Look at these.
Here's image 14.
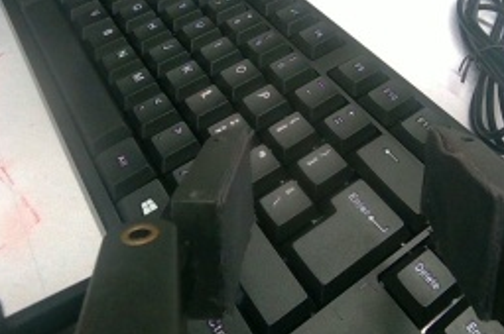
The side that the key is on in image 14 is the right.
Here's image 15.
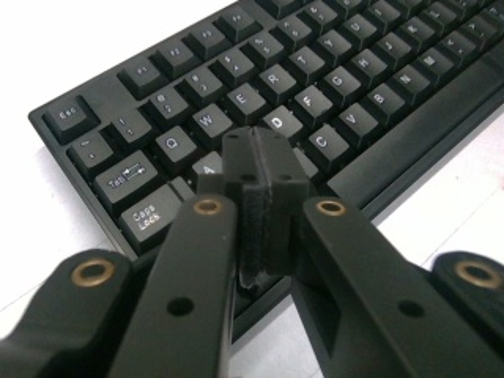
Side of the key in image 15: left.
